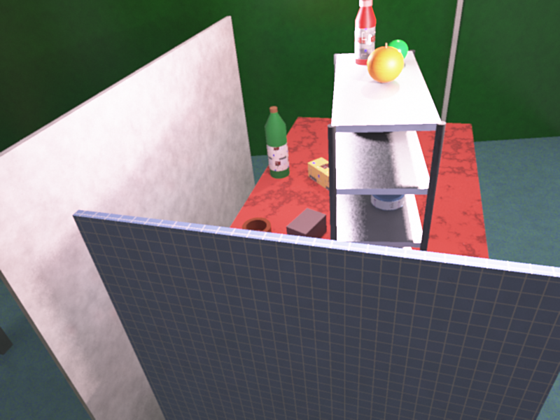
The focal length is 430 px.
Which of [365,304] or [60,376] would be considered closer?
[365,304]

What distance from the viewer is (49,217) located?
1.21 m

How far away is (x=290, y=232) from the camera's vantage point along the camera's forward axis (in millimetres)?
1474

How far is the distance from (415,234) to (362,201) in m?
0.18

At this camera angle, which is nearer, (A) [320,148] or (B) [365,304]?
(B) [365,304]

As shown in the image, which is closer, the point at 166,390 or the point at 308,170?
the point at 166,390

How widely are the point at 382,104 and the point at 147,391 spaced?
1.53m

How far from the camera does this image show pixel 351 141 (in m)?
1.11

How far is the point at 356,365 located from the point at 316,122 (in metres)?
1.66

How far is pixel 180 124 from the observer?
1.83 meters

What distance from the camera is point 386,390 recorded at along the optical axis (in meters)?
0.91

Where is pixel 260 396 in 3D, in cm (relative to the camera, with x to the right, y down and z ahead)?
(-5.0, 46.8, 107.3)

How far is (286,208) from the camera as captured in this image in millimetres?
1697

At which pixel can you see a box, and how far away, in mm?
(308, 225), 1469 mm

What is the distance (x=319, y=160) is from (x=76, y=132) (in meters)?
0.96

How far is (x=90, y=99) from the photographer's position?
1336mm

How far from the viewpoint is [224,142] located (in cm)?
227.9

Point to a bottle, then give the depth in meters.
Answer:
(365, 33), 1.089 meters

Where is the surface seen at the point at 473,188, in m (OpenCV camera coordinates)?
(0.766, -0.085, 1.695)
